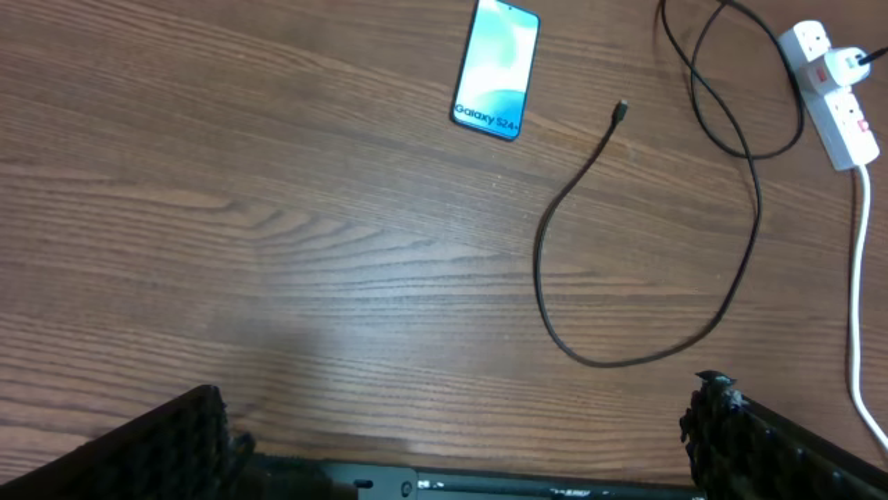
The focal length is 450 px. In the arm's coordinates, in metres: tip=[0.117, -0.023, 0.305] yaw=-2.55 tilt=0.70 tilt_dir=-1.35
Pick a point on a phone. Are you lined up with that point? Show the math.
Phone: pixel (494, 78)
Spot straight below the gripper: (339, 354)
Gap right in the image ≈ 0.145 m
Gap up in the image ≈ 0.284 m
Image right, in the arm's axes = (cos(yaw), sin(yaw)) = (cos(-2.55), sin(-2.55)) = (-0.830, -0.558)
Image up, in the arm's axes = (-sin(yaw), cos(yaw)) = (0.558, -0.830)
Move = gap right × image right + gap up × image up = 0.145 × (-0.830, -0.558) + 0.284 × (0.558, -0.830) = (0.038, -0.317) m
Target = tip + move = (0.117, -0.023) + (0.038, -0.317) = (0.155, -0.340) m
Length of the move = √(0.038² + (-0.317)²) = 0.319 m
Lined up (within 0.02 m)? 0.319 ≥ 0.02, so no
